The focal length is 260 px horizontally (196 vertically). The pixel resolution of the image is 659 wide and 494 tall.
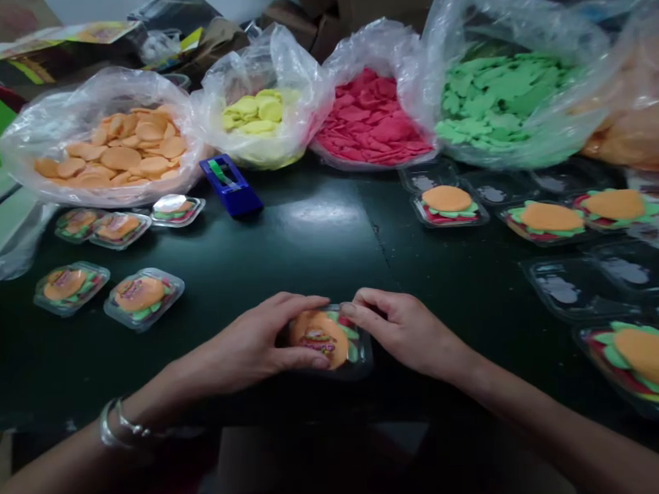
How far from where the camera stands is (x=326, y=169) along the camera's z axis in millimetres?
513

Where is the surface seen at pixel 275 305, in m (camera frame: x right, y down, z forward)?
(-0.053, 0.073, 0.254)

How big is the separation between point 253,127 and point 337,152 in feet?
0.72

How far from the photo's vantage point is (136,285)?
0.972 ft

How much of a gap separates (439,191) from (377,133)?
0.668ft

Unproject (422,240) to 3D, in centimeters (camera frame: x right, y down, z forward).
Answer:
(12.4, -1.3, 40.1)

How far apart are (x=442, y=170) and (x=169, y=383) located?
0.51 m

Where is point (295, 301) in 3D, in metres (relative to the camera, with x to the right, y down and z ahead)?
(-0.035, 0.070, 0.261)

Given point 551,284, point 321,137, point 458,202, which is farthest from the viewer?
point 321,137

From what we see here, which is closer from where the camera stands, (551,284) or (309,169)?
(551,284)

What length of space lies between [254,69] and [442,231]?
0.62m

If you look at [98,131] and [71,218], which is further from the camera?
[98,131]

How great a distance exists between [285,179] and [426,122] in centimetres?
28.3

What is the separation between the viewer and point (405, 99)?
1.551 ft

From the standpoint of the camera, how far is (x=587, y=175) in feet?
1.57

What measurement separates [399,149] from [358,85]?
26.9 cm

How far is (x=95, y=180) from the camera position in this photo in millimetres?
448

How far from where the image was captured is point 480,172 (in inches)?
18.29

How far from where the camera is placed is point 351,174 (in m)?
0.49

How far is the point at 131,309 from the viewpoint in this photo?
0.29m

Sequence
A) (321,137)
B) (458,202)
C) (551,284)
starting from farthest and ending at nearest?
(321,137), (458,202), (551,284)

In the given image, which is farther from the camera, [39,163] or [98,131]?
[98,131]

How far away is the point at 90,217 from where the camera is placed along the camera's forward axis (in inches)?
15.12
